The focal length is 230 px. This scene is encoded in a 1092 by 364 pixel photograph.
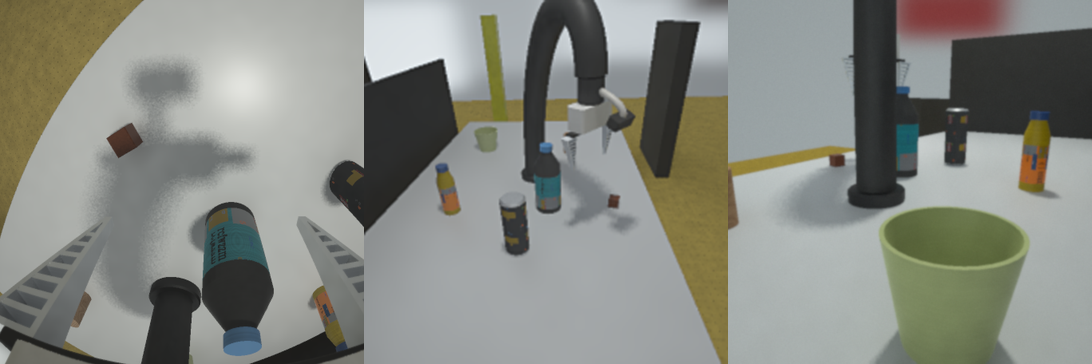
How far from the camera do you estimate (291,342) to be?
43.1 centimetres

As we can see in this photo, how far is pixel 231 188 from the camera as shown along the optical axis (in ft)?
0.918

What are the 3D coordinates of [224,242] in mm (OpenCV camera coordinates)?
(42, 60, 218)

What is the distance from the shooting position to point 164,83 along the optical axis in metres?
0.238

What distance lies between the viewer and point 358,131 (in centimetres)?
22.6

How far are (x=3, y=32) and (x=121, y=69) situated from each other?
5.132 ft

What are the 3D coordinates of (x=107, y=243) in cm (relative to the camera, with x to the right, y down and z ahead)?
(-11.9, 9.6, 34.2)

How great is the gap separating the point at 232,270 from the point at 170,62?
0.218m

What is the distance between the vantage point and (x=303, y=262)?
31.7cm

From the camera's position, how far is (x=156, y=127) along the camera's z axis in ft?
0.852

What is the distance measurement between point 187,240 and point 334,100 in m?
0.270

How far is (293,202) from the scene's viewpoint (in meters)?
0.277

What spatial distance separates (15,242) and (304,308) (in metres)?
0.613

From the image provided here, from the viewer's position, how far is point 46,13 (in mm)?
902

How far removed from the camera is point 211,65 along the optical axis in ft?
0.736

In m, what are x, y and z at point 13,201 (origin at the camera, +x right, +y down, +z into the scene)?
(-0.307, 0.035, 0.340)

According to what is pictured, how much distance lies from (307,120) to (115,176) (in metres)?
0.250
